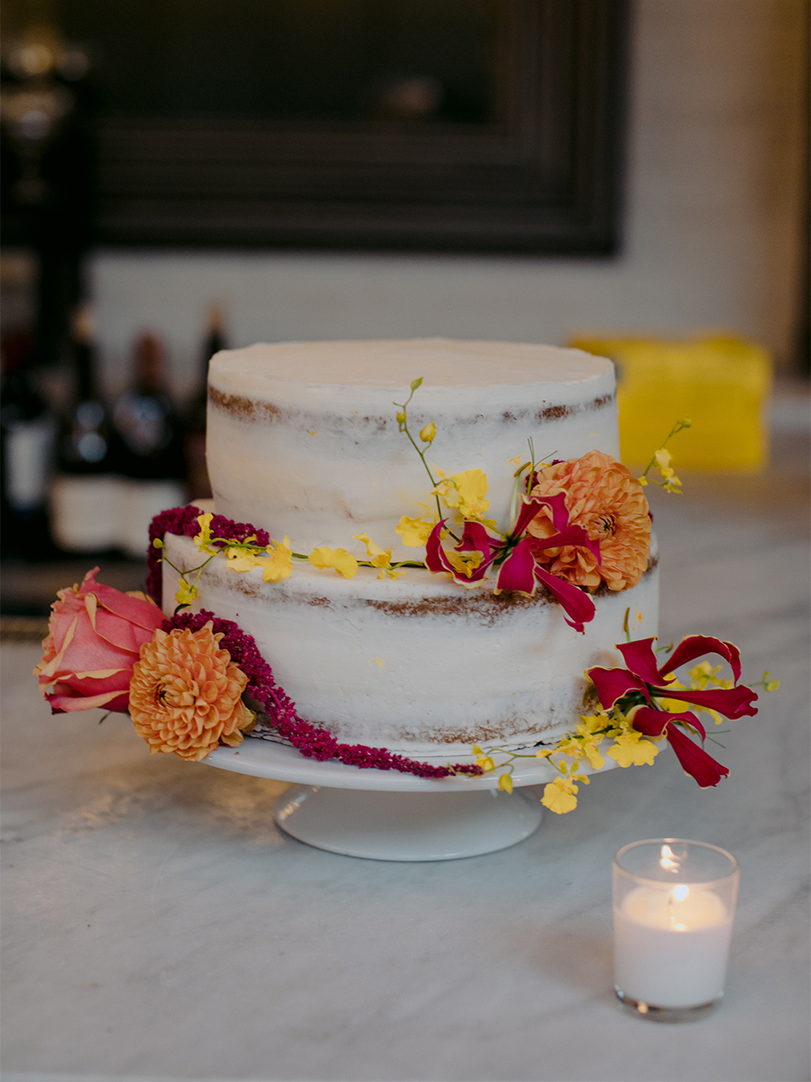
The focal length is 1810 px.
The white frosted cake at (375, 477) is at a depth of 89.3 cm.
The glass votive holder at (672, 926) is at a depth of 79.2 cm.
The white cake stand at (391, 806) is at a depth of 96.2 cm.
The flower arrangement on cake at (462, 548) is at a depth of 87.7 cm.
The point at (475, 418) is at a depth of 88.8 cm.
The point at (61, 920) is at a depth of 88.0 cm.
